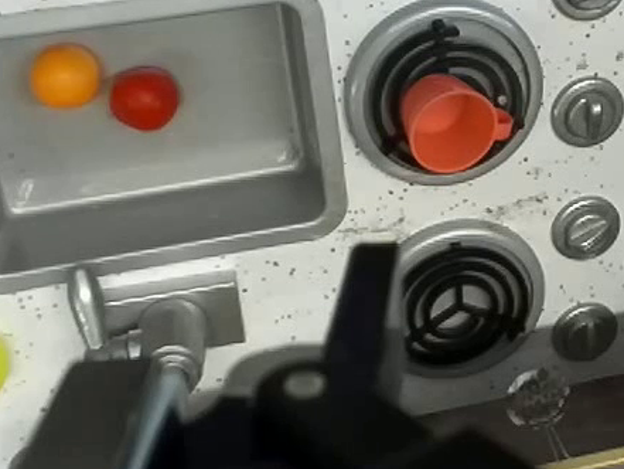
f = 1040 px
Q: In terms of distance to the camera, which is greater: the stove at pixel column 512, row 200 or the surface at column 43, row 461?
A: the stove at pixel column 512, row 200
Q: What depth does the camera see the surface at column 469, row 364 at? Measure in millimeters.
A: 762 mm
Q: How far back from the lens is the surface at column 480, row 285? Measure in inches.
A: 28.7 in
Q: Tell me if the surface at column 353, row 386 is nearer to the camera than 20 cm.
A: yes
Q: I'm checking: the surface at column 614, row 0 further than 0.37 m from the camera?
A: yes
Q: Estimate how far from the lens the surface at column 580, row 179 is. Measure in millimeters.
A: 708 mm
